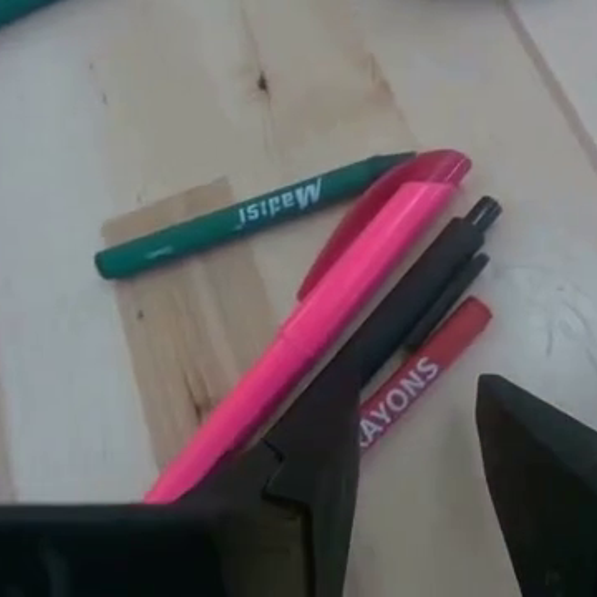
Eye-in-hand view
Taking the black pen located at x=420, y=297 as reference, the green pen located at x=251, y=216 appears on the left side in the photo.
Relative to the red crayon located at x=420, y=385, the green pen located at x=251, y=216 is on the left in the image.
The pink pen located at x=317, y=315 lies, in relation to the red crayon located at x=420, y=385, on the left side of it in the image.
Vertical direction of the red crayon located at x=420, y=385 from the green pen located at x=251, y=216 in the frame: down
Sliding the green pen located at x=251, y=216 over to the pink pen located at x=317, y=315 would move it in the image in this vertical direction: down.
